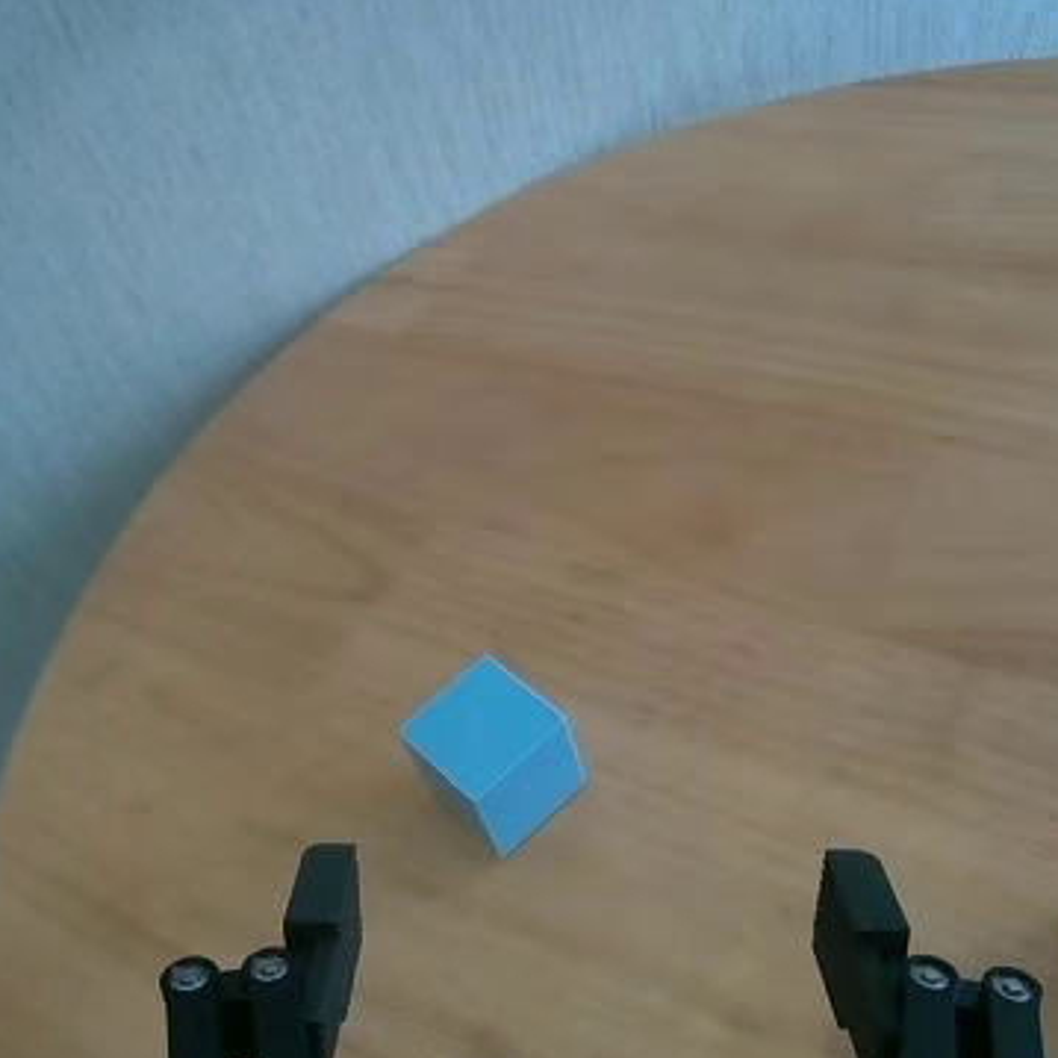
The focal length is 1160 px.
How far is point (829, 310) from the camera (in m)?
0.395
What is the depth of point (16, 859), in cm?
32.1
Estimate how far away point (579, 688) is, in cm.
31.7
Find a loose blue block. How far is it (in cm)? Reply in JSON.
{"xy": [493, 747], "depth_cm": 27.4}
